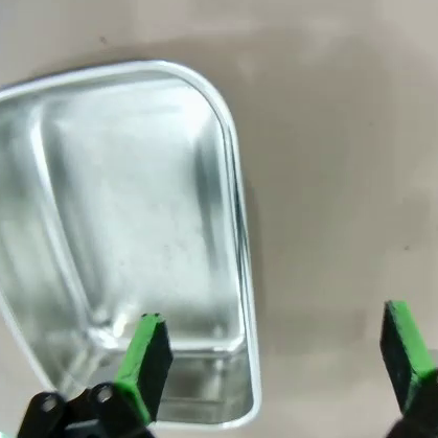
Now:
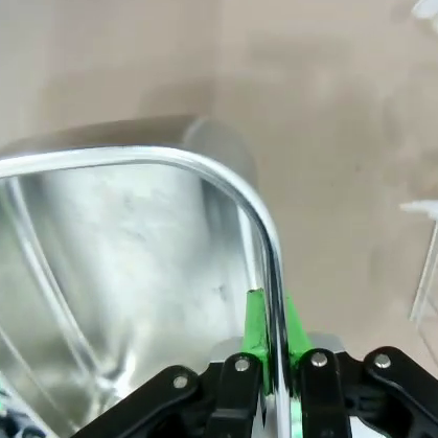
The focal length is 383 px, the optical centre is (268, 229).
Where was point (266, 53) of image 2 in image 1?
[268, 35]
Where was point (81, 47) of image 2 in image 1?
out of view
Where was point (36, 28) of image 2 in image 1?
out of view
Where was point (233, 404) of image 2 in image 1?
on the gripper
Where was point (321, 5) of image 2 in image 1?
out of view
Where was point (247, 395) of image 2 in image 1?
on the gripper
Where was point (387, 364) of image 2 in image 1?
on the gripper
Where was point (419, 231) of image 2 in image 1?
out of view
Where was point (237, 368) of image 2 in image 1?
on the gripper
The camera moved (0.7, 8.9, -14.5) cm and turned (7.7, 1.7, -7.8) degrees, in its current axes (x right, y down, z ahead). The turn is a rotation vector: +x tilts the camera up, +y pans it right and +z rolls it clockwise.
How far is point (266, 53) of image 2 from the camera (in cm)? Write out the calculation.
Same point in image 1: (268, 35)
Lens distortion: too large to triangulate
Depth ≈ 30.5 cm
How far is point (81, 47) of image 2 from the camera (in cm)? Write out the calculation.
Same point in image 1: out of view, so can't triangulate
Depth ≈ 30.5 cm
